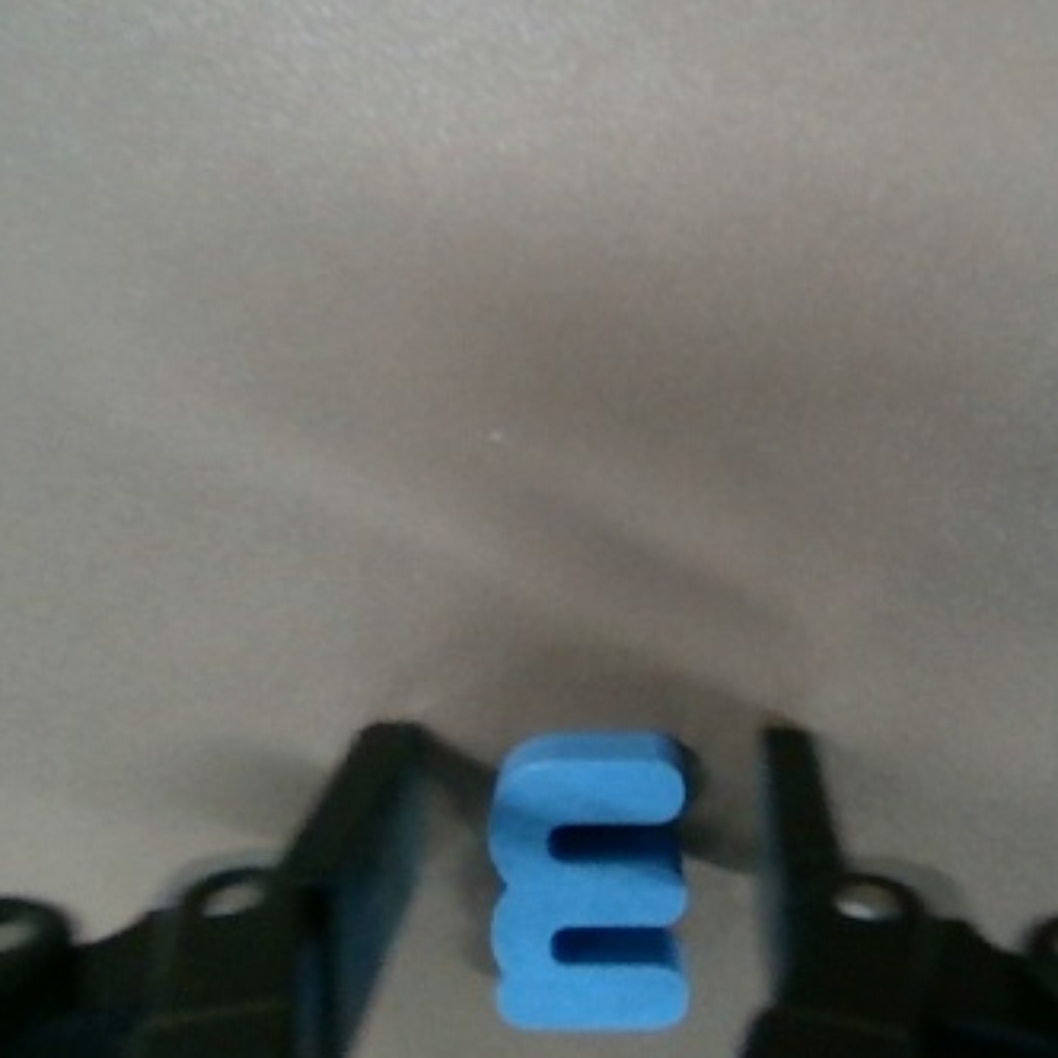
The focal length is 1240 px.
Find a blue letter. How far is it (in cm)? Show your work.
Pixel: (591, 884)
Endpoints: (587, 731), (587, 1030)
Size in pixels = 1030 - 731 = 299 px
True size ≈ 3.8 cm
Distance = focal length · true size / size in pixels = 1240 · 3.8 / 299 = 15.8 cm
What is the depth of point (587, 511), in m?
0.149
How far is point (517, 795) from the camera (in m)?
0.149
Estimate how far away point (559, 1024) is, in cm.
15.4
